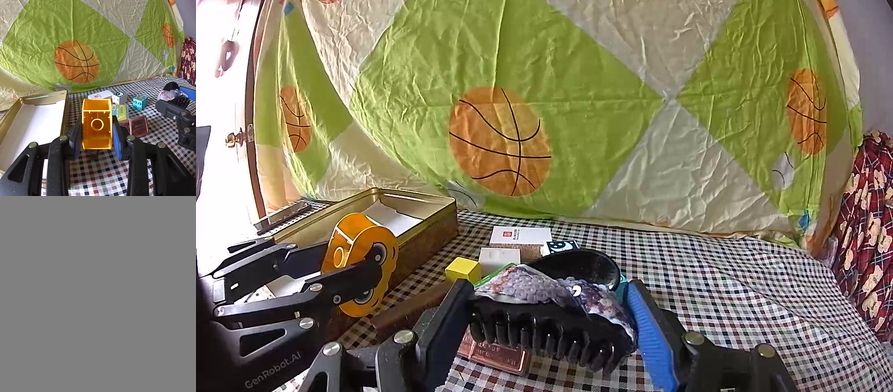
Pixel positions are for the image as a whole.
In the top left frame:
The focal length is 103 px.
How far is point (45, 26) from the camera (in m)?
0.25
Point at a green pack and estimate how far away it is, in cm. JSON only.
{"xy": [121, 112], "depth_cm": 24.0}
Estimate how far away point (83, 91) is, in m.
0.42
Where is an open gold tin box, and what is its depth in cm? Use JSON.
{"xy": [33, 120], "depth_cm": 25.4}
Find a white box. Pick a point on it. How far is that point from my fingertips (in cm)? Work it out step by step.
Where the fingertips would meet: pixel (96, 119), depth: about 13.1 cm
White box: pixel (100, 94), depth: about 33.1 cm
Forward = object depth - fingertip depth = 33.1 - 13.1 = 20.0 cm
Right of the fingertips: about 1.1 cm
Down from the fingertips: about -2.6 cm
Distance = sqrt(forward^2 + right^2 + down^2) = sqrt(20.0^2 + 1.1^2 + (-2.6)^2) = 20.2 cm
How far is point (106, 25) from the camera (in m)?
0.32
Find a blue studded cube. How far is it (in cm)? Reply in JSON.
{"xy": [140, 102], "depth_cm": 26.9}
